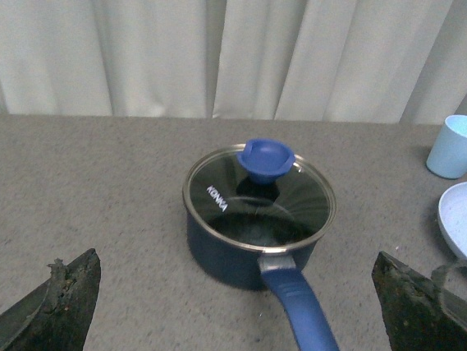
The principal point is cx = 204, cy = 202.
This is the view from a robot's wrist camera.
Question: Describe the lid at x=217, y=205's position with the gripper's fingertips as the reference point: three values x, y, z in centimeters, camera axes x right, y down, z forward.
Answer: (0.4, -1.6, 24.4)

